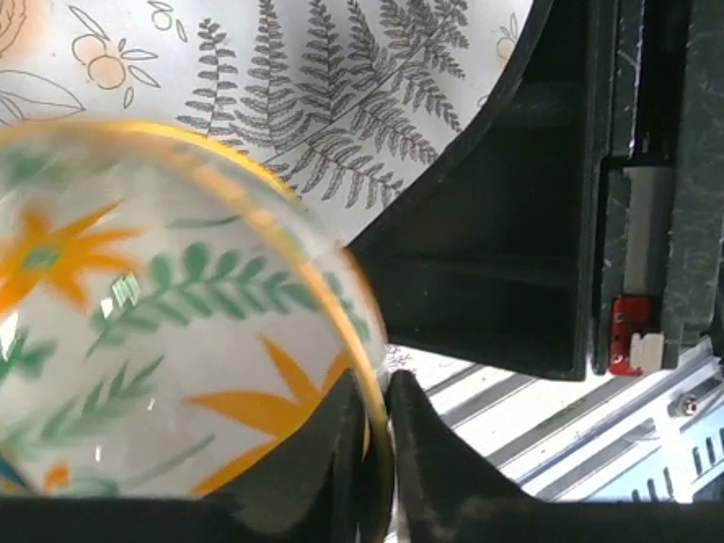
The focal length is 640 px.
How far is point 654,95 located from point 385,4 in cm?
13.5

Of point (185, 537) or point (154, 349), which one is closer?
point (185, 537)

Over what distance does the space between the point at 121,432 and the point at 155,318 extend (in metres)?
0.030

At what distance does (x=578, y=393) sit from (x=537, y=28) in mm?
207

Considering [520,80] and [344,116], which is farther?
[344,116]

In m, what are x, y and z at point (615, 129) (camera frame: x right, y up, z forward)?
(0.051, 0.029, 0.127)

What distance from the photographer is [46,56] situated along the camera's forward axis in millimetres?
198

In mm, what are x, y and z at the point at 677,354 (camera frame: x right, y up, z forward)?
(68, -18, 132)

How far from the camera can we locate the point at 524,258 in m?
0.153

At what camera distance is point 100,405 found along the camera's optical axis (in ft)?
0.523

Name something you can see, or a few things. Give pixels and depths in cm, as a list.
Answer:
- floral bowl (142, 310): 15.7 cm

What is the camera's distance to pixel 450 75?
251 millimetres

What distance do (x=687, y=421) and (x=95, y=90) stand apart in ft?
1.020

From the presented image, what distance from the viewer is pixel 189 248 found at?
15.2 cm

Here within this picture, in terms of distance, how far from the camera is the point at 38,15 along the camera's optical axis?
0.196m

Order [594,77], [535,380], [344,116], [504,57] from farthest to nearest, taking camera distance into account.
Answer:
[535,380] → [504,57] → [344,116] → [594,77]

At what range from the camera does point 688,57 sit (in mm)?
114

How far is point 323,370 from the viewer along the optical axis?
14.8 centimetres
